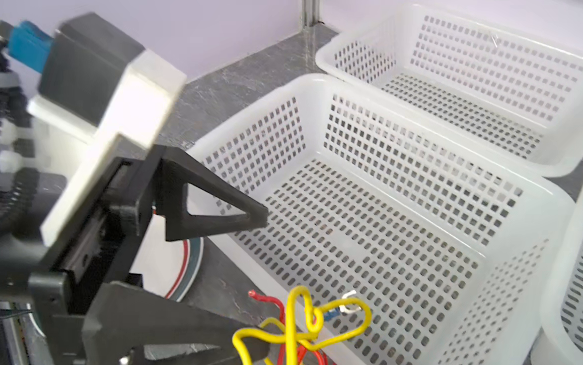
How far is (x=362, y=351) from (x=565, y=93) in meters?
0.461

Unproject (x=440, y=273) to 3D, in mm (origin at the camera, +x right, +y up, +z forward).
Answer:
(169, -98, 383)

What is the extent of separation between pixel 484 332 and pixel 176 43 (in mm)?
668

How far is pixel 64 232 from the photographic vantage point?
0.500ft

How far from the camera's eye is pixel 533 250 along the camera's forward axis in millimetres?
318

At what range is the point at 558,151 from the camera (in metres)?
0.406

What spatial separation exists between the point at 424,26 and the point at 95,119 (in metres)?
0.618

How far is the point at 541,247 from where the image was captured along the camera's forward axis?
0.307 meters

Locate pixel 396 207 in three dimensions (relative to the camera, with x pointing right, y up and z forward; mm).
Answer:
(139, -32, 446)

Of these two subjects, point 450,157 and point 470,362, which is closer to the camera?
point 470,362

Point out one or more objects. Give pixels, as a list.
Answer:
- yellow cable [292, 327]

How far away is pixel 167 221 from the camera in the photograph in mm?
244

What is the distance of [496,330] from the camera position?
263mm

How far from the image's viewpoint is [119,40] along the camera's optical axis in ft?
0.440

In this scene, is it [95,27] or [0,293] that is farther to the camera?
[0,293]

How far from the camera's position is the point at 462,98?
596mm

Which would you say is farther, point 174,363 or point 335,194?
point 335,194
